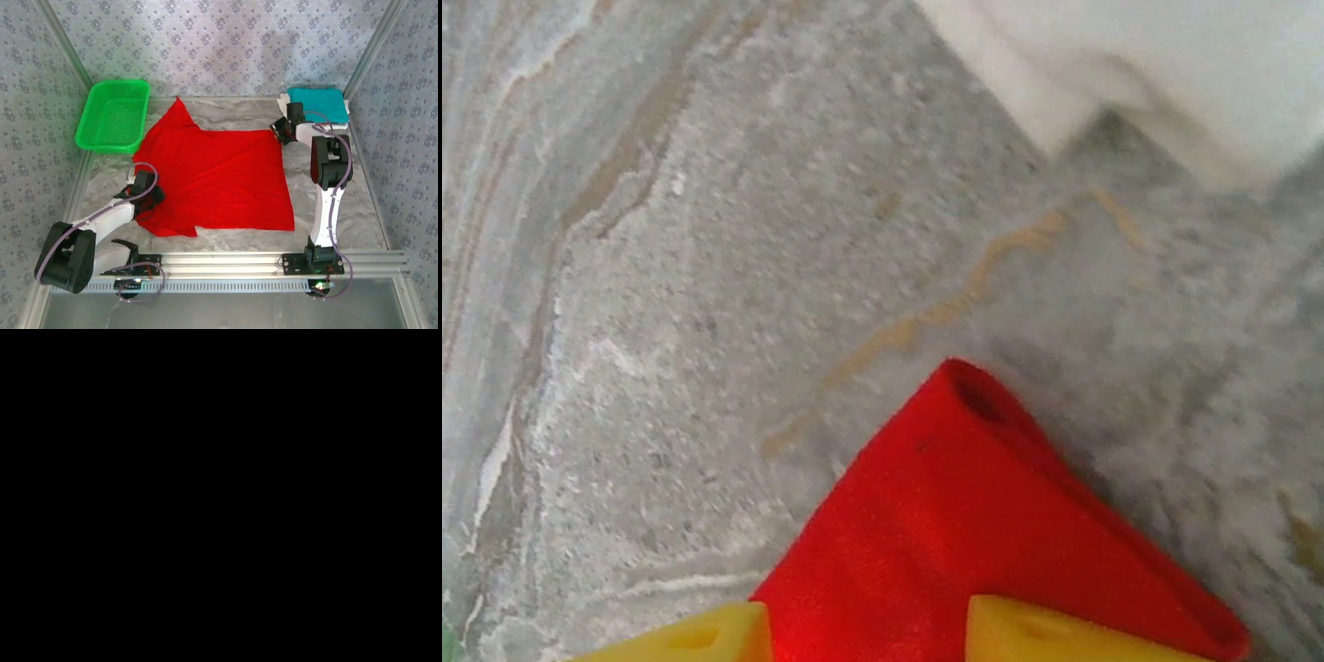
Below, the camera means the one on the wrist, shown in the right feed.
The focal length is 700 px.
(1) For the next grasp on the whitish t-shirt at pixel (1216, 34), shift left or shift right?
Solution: right
